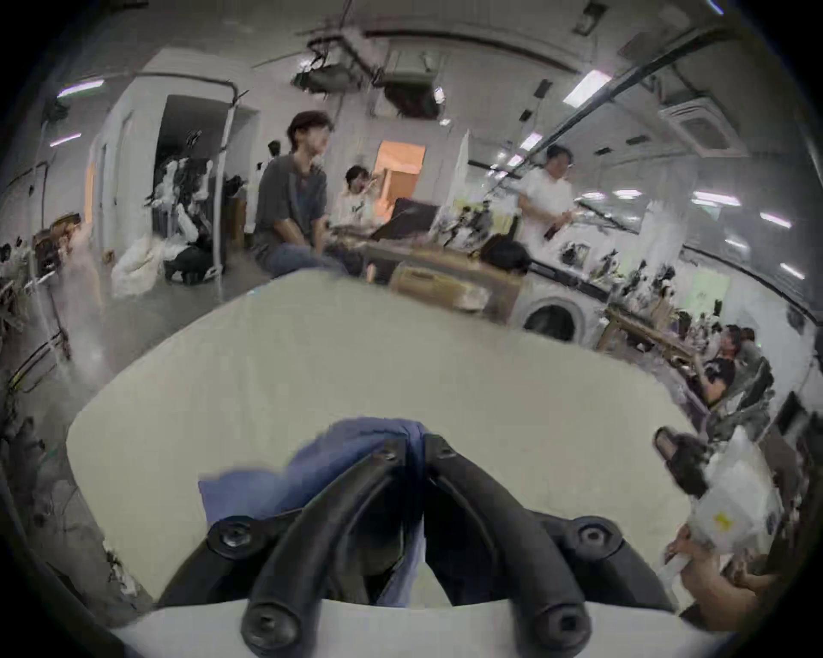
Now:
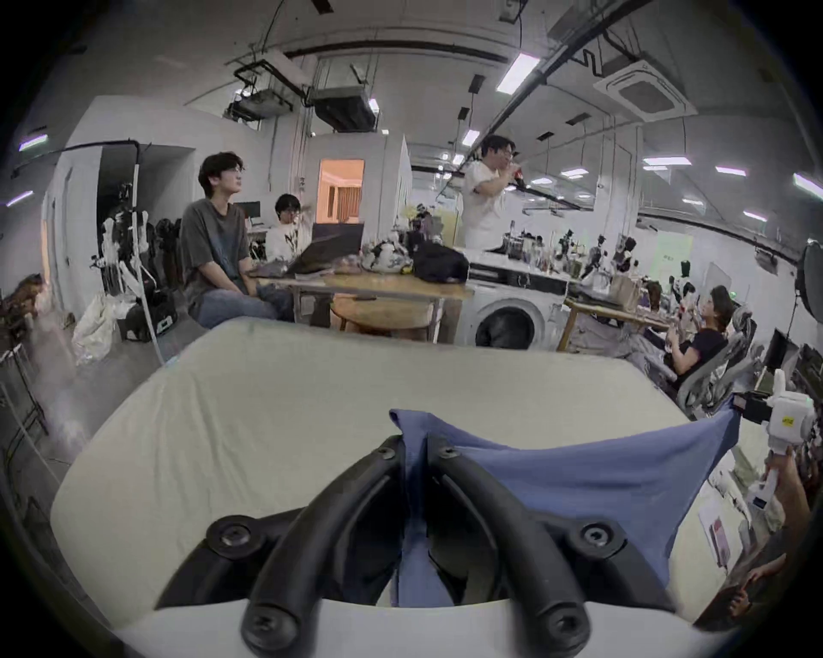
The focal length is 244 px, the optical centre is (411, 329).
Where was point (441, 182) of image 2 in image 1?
[493, 180]
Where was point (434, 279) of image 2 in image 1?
[500, 266]
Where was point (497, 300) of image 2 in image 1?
[549, 296]
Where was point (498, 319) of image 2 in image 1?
[541, 318]
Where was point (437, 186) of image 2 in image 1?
[488, 184]
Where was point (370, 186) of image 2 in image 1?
[428, 174]
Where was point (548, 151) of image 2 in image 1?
[603, 167]
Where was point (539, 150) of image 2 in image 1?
[595, 164]
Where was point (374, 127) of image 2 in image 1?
[438, 116]
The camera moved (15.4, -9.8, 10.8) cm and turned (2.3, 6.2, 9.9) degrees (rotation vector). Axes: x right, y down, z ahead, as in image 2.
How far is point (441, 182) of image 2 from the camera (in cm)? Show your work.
In image 1: (493, 180)
Lens distortion: too large to triangulate
Depth by eye ≈ 680.4 cm
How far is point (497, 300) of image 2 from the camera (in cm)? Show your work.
In image 1: (549, 296)
Lens distortion: too large to triangulate
Depth by eye ≈ 117.3 cm
